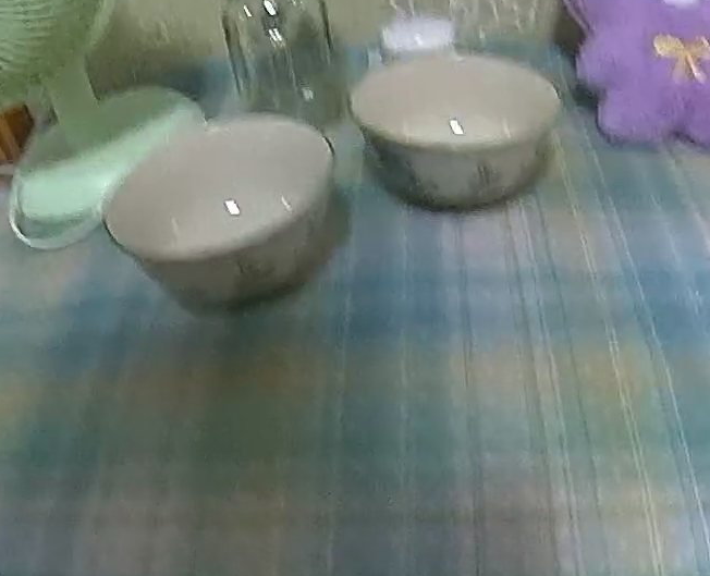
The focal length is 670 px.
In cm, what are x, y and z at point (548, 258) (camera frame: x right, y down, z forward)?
(11.0, -2.0, 37.9)

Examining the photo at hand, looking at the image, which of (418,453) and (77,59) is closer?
(418,453)

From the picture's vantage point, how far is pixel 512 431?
0.972ft

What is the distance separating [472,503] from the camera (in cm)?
27.2

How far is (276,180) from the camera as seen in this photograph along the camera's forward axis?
0.385 metres

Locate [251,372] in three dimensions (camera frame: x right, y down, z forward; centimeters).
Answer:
(-5.4, 4.3, 34.2)

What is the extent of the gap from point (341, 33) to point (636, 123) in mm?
275

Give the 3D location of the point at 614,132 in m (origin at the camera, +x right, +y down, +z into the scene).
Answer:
(0.185, -0.122, 0.459)

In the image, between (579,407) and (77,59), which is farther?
(77,59)

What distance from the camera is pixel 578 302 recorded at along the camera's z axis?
0.351m

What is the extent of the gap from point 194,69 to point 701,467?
1.798 ft

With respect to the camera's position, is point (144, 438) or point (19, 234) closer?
point (144, 438)

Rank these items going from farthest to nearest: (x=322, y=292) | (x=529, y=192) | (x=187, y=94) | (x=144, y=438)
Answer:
(x=187, y=94) > (x=529, y=192) > (x=322, y=292) > (x=144, y=438)

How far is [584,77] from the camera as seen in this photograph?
47.4 centimetres

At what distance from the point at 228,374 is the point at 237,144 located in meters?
0.140

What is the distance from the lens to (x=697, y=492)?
0.854 ft

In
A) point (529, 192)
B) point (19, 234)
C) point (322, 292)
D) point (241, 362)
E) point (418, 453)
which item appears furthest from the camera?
point (19, 234)

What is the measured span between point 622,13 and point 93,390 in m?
0.428

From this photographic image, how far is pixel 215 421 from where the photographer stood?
12.68 inches

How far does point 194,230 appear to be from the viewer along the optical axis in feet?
1.275

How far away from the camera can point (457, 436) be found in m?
0.299

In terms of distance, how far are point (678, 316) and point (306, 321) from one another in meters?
0.203

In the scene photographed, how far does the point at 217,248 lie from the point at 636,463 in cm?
21.5
